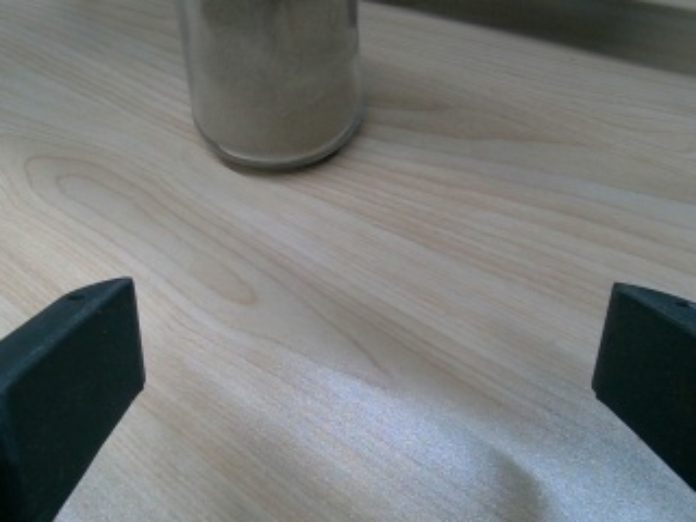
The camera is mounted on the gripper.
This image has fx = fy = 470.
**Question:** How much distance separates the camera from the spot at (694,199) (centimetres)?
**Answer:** 14.1 centimetres

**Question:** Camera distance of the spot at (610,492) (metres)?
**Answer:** 0.090 metres

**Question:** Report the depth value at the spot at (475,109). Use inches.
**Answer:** 6.8 inches

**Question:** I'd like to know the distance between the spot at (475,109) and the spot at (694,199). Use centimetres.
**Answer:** 7.2 centimetres

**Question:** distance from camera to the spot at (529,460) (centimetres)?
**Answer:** 9.4 centimetres

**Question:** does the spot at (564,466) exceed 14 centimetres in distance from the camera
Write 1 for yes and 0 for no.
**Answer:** 0

